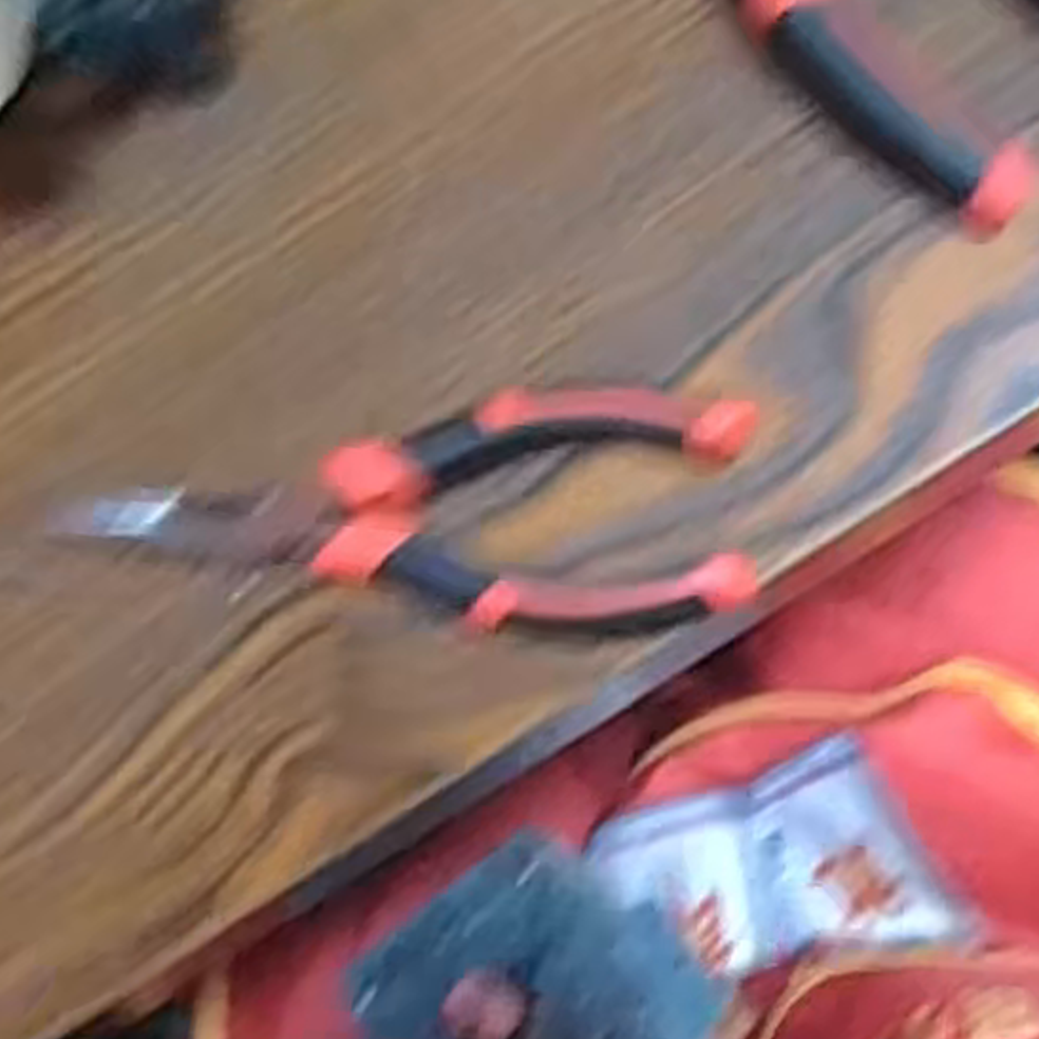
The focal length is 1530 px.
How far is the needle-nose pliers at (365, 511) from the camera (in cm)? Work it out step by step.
Edges: (59, 534), (756, 414)
Physical span parallel to the image plane ≈ 15.7 cm
Apparent span = sqrt((756 - 59)^2 + (534 - 414)^2) = 707 px
Depth = focal length * physical span / apparent span = 1530 * 15.7 / 707 = 34.0 cm
